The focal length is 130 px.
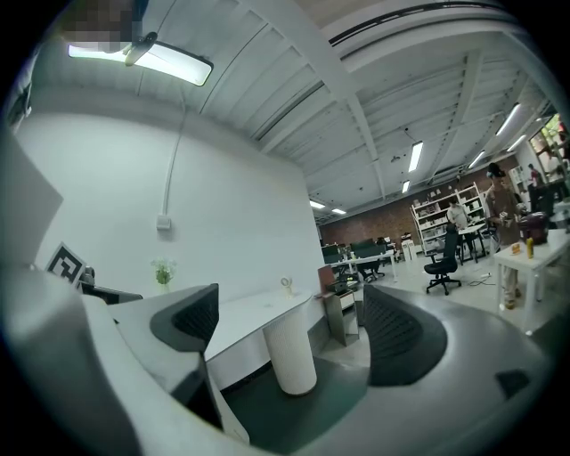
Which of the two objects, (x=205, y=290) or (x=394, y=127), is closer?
(x=205, y=290)

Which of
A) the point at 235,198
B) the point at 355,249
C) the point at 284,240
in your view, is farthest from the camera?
the point at 355,249

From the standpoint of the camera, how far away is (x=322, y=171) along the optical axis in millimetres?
2910

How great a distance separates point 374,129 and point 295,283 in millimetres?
2760

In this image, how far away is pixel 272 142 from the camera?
164.0 cm

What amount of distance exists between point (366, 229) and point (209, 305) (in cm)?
556.1

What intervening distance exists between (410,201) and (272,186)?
567.9cm

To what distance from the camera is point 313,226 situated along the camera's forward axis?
7.296 feet

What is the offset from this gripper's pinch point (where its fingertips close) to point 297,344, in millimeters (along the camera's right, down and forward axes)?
(73, 679, 558)

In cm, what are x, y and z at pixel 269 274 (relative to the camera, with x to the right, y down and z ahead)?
(-16.3, 48.4, 125.7)

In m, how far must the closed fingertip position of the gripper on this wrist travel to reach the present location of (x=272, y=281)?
1.259

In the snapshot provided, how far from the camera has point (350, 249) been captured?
13.393 feet

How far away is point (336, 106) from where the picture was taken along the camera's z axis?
4.502 ft

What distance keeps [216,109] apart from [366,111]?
2.040 m

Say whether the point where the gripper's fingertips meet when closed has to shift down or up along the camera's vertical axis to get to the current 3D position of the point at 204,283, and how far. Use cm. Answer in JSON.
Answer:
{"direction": "down", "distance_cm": 35.7}

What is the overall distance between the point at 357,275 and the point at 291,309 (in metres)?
3.892

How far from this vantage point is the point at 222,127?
52.72 inches

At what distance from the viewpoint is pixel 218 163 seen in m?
1.188

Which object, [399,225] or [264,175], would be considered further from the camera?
[399,225]

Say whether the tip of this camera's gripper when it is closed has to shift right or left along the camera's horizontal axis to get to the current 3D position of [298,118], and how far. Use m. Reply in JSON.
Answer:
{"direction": "right", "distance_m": 0.155}

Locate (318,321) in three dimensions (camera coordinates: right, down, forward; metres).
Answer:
(0.419, 1.252, 1.509)

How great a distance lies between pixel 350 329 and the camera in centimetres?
141.8

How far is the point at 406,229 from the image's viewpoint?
13.804 feet

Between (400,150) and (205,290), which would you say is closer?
(205,290)

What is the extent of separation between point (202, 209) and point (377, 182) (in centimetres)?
479.3

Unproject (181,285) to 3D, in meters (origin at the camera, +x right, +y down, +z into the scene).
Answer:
(-0.678, 0.391, 0.697)

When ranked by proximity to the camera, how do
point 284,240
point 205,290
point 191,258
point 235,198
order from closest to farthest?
1. point 205,290
2. point 191,258
3. point 235,198
4. point 284,240
